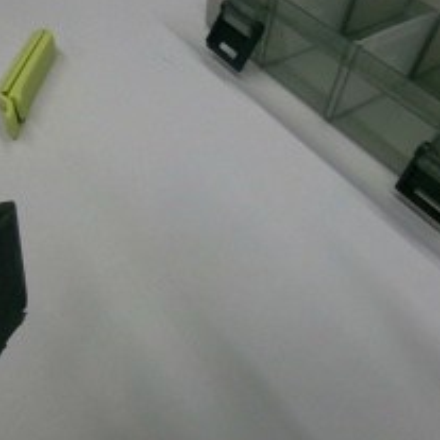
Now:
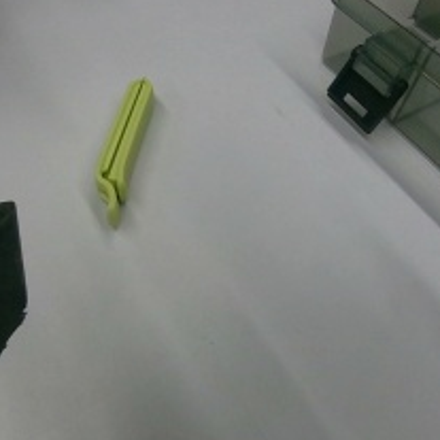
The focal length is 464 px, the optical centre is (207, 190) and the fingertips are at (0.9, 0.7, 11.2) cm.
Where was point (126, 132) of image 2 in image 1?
[28, 63]
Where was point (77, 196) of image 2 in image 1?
out of view
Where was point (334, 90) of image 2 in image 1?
[211, 40]
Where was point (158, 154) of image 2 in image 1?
[57, 87]
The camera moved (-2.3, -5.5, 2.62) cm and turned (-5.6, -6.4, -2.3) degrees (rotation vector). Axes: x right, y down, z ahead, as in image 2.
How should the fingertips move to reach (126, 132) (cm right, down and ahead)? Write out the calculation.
Match in image 1: (28, 63)
Lens distortion: small
Corrected for the turn = (28, 63) rotated by (5.6, 6.4, 2.3) degrees = (87, 12)
Shift in y = 12 - 132 = -120 px
Pixels from centre = 12 - 190 = -178 px
Depth = (focal length · move down - pixels from centre · move ahead) / shift = (464 · (-5.5) - (-178) · 2.62) / (-120) = (-2552 - (-466.36)) / (-120) = -2085.64 / (-120) = 17.4 cm
Right of the camera = (x - centre x) · depth / focal length = (126 - 207) · 17.4 / 464 = -3.0 cm
Down from the camera = (y - centre y) · depth / focal length = (132 - 190) · 17.4 / 464 = -2.2 cm
Offset = (right, down, depth) - fingertips = (-3.0, -2.2, 17.4) - (0.9, 0.7, 11.2) = (-3.9, -2.9, 6.2) cm
If I closed now, would that point be between the fingertips? no
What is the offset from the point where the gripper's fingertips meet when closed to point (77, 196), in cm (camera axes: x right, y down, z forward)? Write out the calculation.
Match in image 1: out of view, so can't triangulate
Depth ≈ 17.3 cm
Right of the camera = (x - centre x) · depth / focal length = (77 - 207) · 17.3 / 464 = -4.8 cm
Down from the camera = (y - centre y) · depth / focal length = (196 - 190) · 17.3 / 464 = 0.2 cm
Offset = (right, down, depth) - fingertips = (-4.8, 0.2, 17.3) - (0.9, 0.7, 11.2) = (-5.7, -0.5, 6.1) cm
If I closed now, would that point be between the fingertips? no
